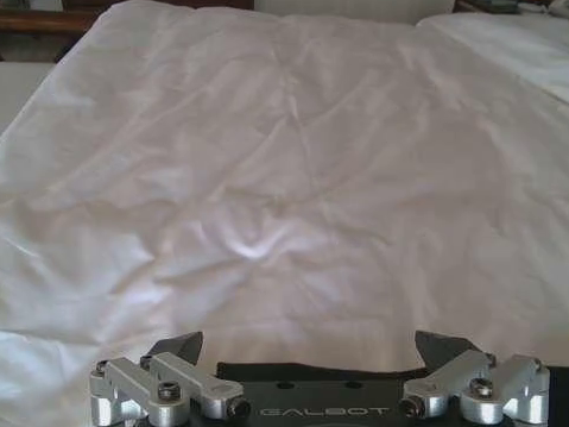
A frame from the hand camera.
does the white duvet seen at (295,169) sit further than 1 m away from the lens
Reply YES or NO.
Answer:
NO
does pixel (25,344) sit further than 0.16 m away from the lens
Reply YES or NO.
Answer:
YES
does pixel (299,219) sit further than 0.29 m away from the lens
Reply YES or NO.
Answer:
YES
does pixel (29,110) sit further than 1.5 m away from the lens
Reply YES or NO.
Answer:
NO
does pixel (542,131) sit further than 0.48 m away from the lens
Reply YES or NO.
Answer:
YES
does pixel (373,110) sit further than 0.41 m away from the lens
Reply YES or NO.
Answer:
YES
